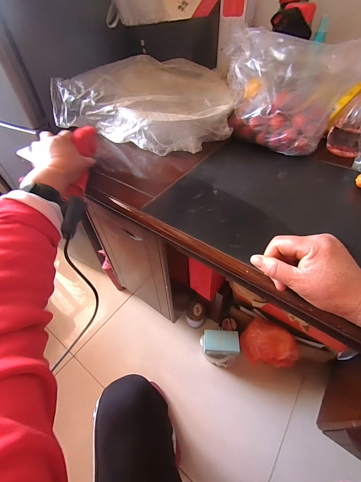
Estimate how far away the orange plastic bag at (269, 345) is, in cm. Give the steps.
Endpoints: (239, 342), (296, 342)
True size ≈ 19.7 cm
Apparent size = 296 - 239 = 57 px
Focal length ≈ 220 px
Depth = focal length × true size / apparent size = 220 × 19.7 / 57 = 76.0 cm
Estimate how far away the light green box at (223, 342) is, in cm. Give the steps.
Endpoints: (202, 342), (239, 342)
True size ≈ 13.5 cm
Apparent size = 239 - 202 = 37 px
Depth = focal length × true size / apparent size = 220 × 13.5 / 37 = 80.3 cm
